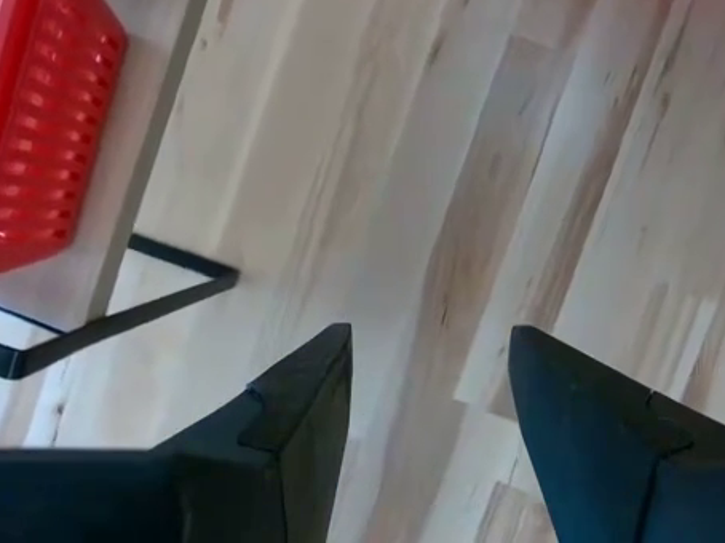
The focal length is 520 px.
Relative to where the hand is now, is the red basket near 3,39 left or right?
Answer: Left
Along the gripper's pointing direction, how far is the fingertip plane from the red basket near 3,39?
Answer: 4.7 cm
